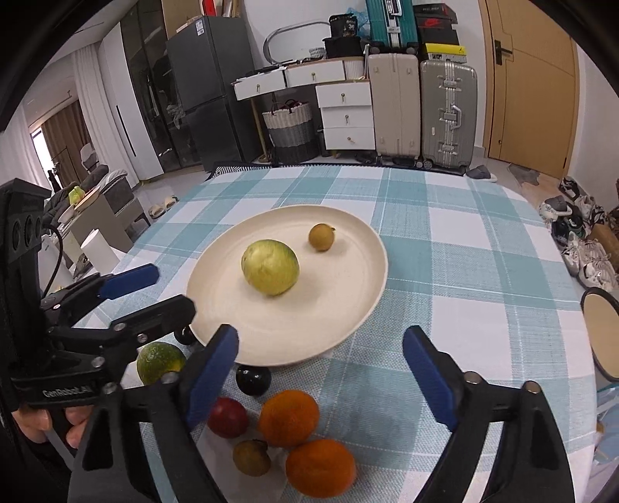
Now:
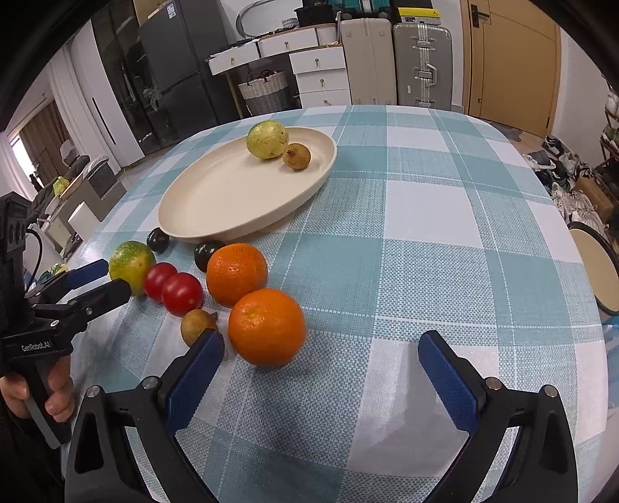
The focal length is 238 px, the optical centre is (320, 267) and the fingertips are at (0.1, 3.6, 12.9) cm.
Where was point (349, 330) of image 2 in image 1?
[389, 464]
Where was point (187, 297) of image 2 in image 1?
[234, 424]
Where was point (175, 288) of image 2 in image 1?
[220, 413]
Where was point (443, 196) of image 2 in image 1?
[484, 315]
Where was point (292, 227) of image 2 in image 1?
[338, 352]
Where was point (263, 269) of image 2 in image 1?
[317, 419]
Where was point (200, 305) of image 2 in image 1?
[246, 428]
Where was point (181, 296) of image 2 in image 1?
[227, 422]
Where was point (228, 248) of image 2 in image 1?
[283, 401]
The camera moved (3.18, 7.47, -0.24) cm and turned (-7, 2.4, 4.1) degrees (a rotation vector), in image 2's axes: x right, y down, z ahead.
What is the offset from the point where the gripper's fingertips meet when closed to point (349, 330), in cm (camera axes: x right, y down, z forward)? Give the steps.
In image 1: (389, 464)
Lens distortion: too large to triangulate
Depth ≈ 12.8 cm
Right of the camera = (x - centre x) × depth / focal length = (349 - 320) × 12.8 / 238 = 1.6 cm
Down from the camera = (y - centre y) × depth / focal length = (330 - 267) × 12.8 / 238 = 3.4 cm
Offset = (right, down, depth) - fingertips = (1.6, 3.4, 12.8) - (0.1, 3.6, 12.9) = (1.5, -0.2, -0.1) cm
Is that point where the fingertips would close? yes
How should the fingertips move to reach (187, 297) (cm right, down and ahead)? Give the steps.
In image 1: (234, 424)
Lens distortion: too large to triangulate
Depth ≈ 13.6 cm
Right of the camera ≈ -8.6 cm
Down from the camera ≈ 1.9 cm
Offset = (right, down, depth) - fingertips = (-8.6, 1.9, 13.6) - (0.1, 3.6, 12.9) = (-8.7, -1.7, 0.7) cm
Is that point where the fingertips would close? no
